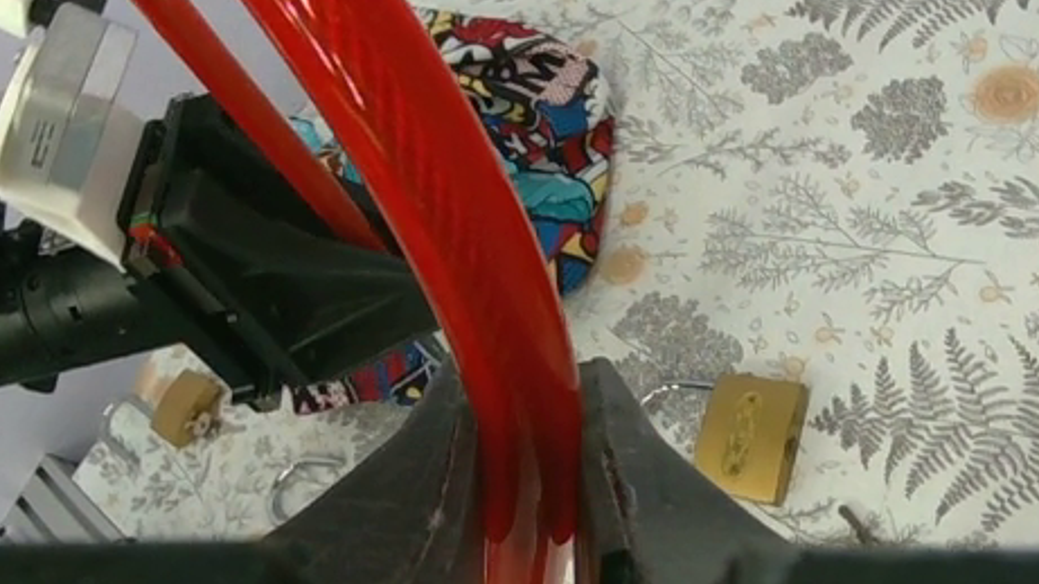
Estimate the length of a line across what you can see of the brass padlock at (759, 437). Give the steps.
Real size ≈ 5.2 cm
Opposite edges: (703, 424), (797, 447)
Size in pixels = √((797 - 703)² + (447 - 424)²) = 97 px
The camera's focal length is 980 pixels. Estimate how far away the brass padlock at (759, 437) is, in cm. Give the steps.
Distance = focal length × real size / size in pixels = 980 × 5.2 / 97 = 52.5 cm
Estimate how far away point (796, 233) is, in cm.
58.5
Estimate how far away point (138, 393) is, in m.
0.86
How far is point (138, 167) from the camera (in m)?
0.31
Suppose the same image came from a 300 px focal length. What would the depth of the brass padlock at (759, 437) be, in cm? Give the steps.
Distance = focal length × real size / size in pixels = 300 × 5.2 / 97 = 16.1 cm
